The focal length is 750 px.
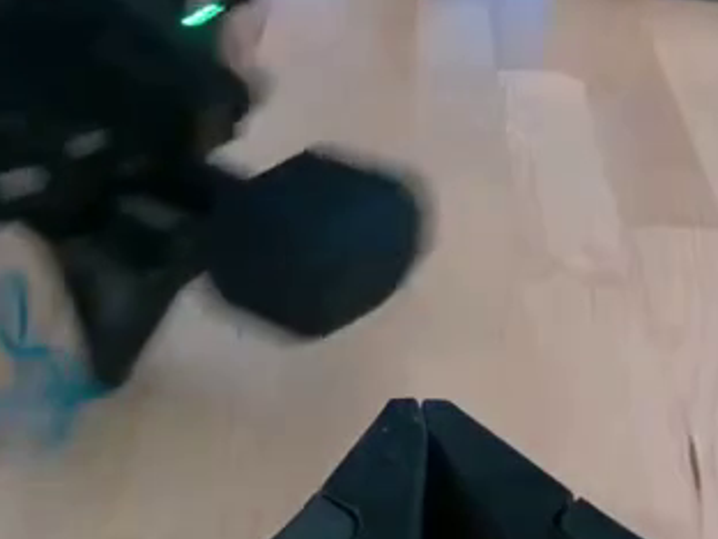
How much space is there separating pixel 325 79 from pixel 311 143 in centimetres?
6.2

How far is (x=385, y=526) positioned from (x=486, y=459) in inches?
0.82

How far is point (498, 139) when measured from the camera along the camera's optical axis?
38.7cm

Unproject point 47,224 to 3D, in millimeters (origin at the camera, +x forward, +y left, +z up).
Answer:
(183, 78, 11)

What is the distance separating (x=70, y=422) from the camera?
0.851 ft

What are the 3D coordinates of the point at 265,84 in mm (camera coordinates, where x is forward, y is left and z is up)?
(420, 53, 103)

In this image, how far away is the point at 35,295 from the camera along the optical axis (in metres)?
0.302

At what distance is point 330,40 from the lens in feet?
1.502

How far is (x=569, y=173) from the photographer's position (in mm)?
367

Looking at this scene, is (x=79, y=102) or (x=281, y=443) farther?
(x=281, y=443)

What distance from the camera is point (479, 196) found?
0.353m

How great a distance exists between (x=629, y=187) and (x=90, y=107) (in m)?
0.262

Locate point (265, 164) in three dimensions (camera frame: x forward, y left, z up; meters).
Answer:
(0.366, 0.046, 0.051)

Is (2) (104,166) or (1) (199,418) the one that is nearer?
(2) (104,166)

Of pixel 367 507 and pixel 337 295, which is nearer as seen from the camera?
pixel 367 507

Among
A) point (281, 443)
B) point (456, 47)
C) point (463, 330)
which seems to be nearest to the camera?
point (281, 443)

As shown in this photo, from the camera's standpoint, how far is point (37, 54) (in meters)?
0.176

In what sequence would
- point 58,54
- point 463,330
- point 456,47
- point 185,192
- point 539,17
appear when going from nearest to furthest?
point 58,54 < point 185,192 < point 463,330 < point 456,47 < point 539,17

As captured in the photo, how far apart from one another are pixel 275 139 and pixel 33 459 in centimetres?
19.9

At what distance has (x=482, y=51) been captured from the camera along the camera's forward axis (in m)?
0.448

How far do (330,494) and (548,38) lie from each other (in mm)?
437

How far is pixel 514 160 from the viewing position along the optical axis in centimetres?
37.4

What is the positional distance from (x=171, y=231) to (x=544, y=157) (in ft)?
0.739
